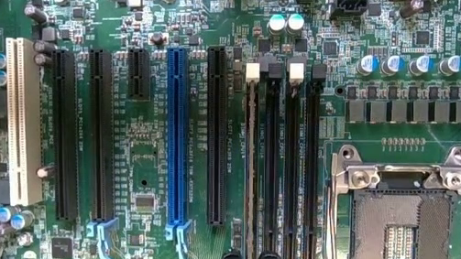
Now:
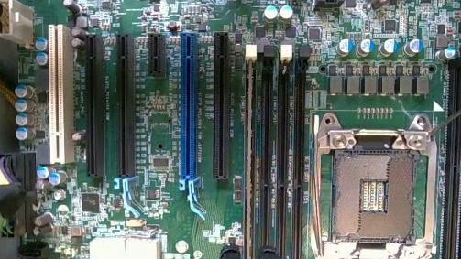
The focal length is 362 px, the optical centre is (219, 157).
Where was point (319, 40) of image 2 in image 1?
[336, 56]
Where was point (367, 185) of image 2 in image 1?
[392, 231]
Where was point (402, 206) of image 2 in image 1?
[436, 257]
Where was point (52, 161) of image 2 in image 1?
[13, 203]
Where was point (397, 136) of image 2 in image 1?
[430, 173]
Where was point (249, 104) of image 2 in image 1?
[251, 135]
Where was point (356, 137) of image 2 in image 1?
[381, 174]
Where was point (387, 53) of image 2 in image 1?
[419, 72]
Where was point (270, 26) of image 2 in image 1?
[276, 38]
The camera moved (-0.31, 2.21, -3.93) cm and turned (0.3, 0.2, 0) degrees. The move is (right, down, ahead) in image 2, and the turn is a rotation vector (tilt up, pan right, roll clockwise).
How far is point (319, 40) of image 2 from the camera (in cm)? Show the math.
Match in image 1: (336, 56)
Lens distortion: small
Without the rotation = (336, 56) rotated by (-0.3, -0.2, 0) degrees = (334, 58)
Parallax in y = 58 - 40 = 18 px
Pixels from centre = 58 - 157 = -99 px
Depth = (focal length * move down - pixels from centre * move ahead) / parallax = (362 * 2.21 - (-99) * (-3.93)) / 18 = (800.02 - 389.07) / 18 = 410.95 / 18 = 22.8 cm
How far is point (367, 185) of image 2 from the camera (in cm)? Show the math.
Match in image 1: (392, 231)
Lens distortion: small
Without the rotation = (392, 231) rotated by (-0.3, -0.2, 0) degrees = (391, 233)
Parallax in y = 233 - 185 = 48 px
Pixels from centre = 233 - 157 = 76 px
Depth = (focal length * move down - pixels from centre * move ahead) / parallax = (362 * 2.21 - 76 * (-3.93)) / 48 = (800.02 - (-298.68)) / 48 = 1098.7 / 48 = 22.9 cm
